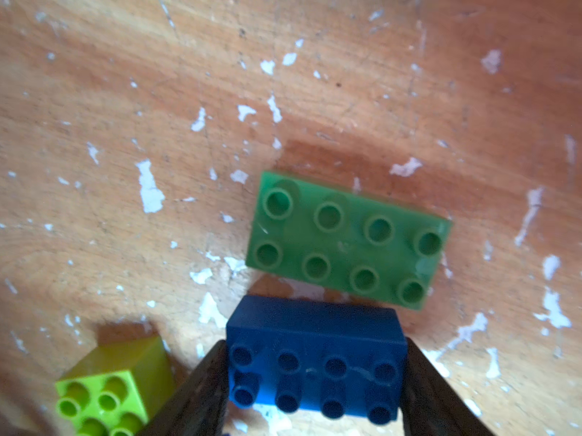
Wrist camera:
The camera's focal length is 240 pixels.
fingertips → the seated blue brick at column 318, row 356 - 0.009 m
